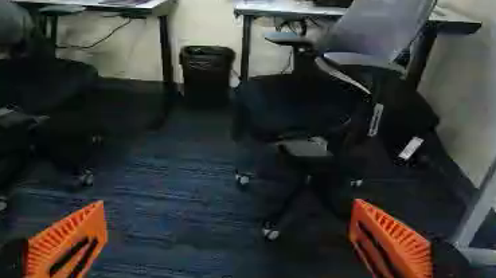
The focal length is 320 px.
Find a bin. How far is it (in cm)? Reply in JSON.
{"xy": [206, 74], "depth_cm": 216.7}
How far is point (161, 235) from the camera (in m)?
1.314
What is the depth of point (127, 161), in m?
1.735
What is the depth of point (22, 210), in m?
1.401
